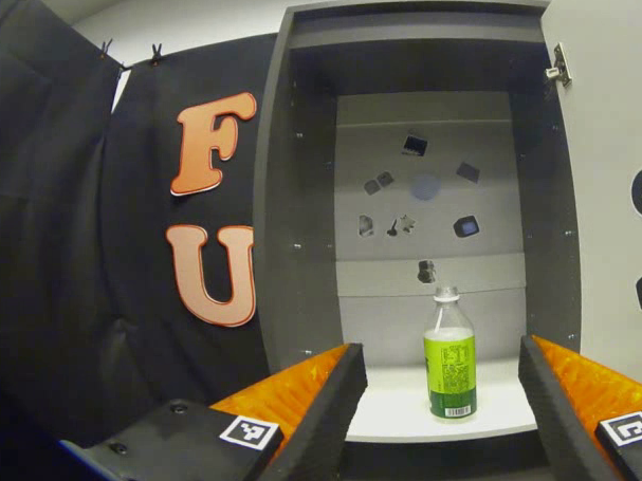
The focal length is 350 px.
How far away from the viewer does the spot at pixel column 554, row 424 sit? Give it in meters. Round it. 0.08
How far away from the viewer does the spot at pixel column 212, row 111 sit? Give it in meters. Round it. 0.95
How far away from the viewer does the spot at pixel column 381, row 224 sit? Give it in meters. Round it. 0.63
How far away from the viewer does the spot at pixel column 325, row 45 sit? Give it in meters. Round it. 0.41
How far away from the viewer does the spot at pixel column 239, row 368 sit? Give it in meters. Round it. 0.92
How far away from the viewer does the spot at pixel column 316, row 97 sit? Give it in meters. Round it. 0.53
